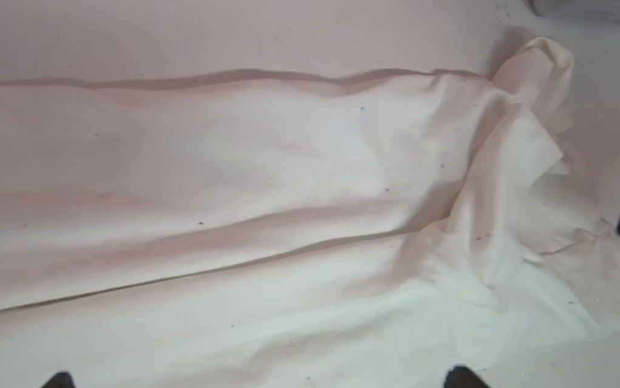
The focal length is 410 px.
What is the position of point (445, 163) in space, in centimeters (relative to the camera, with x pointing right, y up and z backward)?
(10.4, 2.4, -34.0)

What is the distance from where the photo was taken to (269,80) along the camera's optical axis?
268mm

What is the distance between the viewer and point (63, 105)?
0.696 feet

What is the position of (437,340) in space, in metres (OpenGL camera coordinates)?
(0.086, -0.094, -0.308)

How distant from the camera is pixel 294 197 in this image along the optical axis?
27.4 cm

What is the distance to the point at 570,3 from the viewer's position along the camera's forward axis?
0.397 metres

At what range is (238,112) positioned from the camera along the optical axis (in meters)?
0.263

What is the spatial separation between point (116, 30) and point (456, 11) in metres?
0.296

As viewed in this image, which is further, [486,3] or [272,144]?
[486,3]

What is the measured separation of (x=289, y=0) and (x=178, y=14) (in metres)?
0.087

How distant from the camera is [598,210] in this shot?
42.0 centimetres

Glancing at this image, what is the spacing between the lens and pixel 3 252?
0.189 m

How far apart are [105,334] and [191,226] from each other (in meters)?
0.070

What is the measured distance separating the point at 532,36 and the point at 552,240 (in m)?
0.185

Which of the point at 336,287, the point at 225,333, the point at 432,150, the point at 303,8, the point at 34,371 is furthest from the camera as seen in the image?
the point at 432,150

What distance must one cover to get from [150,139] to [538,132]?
0.929ft

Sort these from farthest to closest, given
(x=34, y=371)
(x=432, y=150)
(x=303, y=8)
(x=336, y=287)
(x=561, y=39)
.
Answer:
(x=561, y=39)
(x=432, y=150)
(x=303, y=8)
(x=336, y=287)
(x=34, y=371)

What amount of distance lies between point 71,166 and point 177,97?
0.073 m

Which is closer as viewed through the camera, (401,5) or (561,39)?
(401,5)

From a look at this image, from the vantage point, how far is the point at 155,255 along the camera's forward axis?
22.5 cm

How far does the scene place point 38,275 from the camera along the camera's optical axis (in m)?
0.195

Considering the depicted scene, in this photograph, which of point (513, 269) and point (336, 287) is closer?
point (336, 287)

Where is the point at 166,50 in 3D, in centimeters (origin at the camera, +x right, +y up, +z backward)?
(-9.3, 8.7, -24.8)
